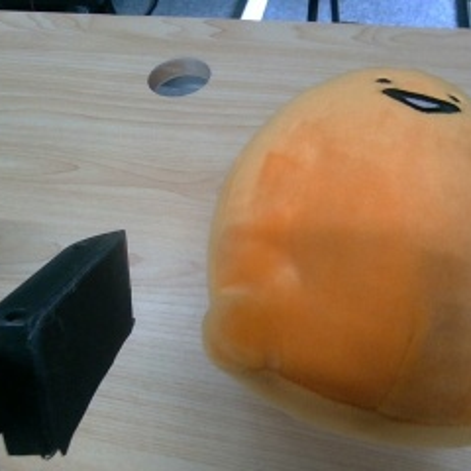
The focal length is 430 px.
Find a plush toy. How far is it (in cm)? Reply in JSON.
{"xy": [371, 191], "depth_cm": 12.7}
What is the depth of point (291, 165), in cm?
14.2
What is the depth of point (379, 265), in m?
0.123
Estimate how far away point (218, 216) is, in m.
0.159
